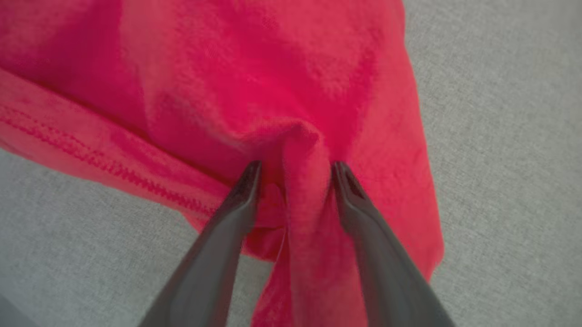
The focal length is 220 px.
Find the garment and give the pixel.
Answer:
(273,91)

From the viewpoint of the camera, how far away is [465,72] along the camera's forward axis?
117mm

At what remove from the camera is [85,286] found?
0.330 feet

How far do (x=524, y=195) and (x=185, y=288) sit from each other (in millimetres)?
163

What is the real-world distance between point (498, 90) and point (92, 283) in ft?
0.762

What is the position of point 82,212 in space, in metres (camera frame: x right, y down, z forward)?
(-0.100, 0.027, 0.102)

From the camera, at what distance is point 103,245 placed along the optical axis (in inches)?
4.02

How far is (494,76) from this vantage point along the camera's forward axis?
11.8 cm

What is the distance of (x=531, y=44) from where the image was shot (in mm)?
123

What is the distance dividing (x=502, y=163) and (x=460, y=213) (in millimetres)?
37

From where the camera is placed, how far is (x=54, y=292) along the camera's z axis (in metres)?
0.100

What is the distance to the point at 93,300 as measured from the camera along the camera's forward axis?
101mm

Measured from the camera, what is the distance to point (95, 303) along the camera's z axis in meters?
0.101

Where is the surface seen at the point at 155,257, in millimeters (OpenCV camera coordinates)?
(-65, 48, 104)

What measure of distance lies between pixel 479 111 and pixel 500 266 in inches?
3.24
